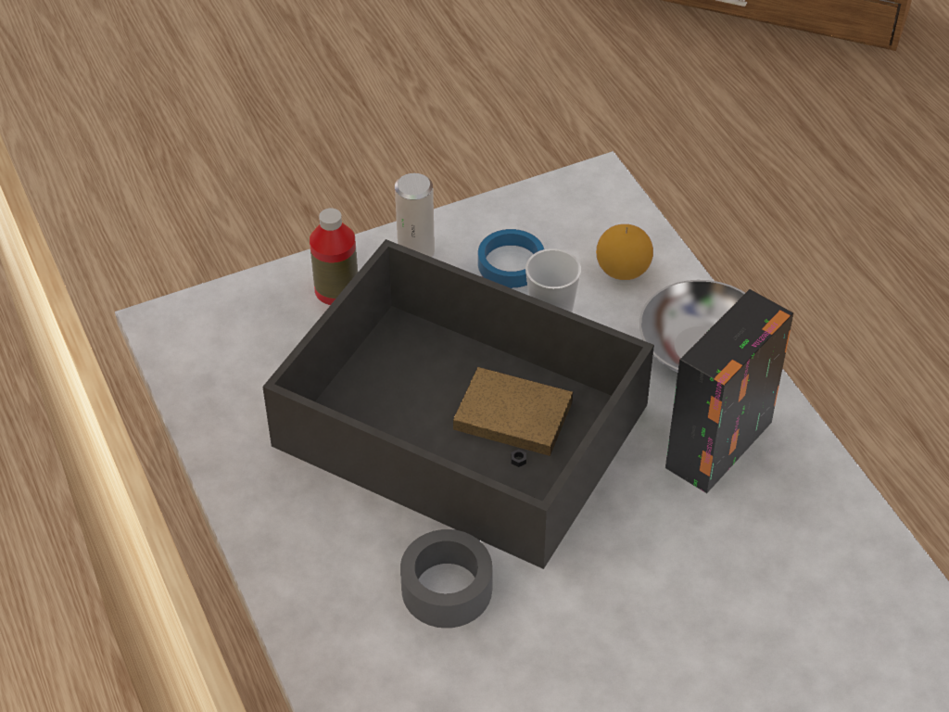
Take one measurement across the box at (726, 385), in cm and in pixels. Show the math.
Actual size ≈ 26.0 cm
Opposite edges: (705, 492), (745, 293)
Apparent size = √((745 − 705)² + (492 − 293)²) = 203 px
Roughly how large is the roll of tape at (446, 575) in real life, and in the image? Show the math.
Actual size ≈ 12.0 cm
Opposite edges: (446, 529), (446, 628)
Apparent size = 628 − 529 = 99 px
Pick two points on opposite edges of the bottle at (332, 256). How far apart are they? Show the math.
Actual size ≈ 6.1 cm
Opposite edges: (311, 258), (356, 254)
Apparent size = √((356 − 311)² + (258 − 254)²) = 45 px
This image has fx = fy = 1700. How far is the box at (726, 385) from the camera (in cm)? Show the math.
Distance from the camera = focal length × actual size ÷ apparent size = 1700 × 26.0 ÷ 203 = 217.7 cm
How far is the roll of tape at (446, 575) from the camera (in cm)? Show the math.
Distance from the camera = focal length × actual size ÷ apparent size = 1700 × 12.0 ÷ 99 = 206.1 cm
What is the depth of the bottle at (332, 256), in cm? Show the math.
Distance from the camera = focal length × actual size ÷ apparent size = 1700 × 6.1 ÷ 45 = 230.4 cm
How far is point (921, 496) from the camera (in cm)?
308.9
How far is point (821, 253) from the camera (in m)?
3.503
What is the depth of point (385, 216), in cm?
358.0
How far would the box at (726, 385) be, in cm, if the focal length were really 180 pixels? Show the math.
Distance from the camera = focal length × actual size ÷ apparent size = 180 × 26.0 ÷ 203 = 23.1 cm
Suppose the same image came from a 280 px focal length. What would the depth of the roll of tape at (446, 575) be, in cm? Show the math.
Distance from the camera = focal length × actual size ÷ apparent size = 280 × 12.0 ÷ 99 = 33.9 cm
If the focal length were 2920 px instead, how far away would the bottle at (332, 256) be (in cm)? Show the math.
Distance from the camera = focal length × actual size ÷ apparent size = 2920 × 6.1 ÷ 45 = 395.8 cm
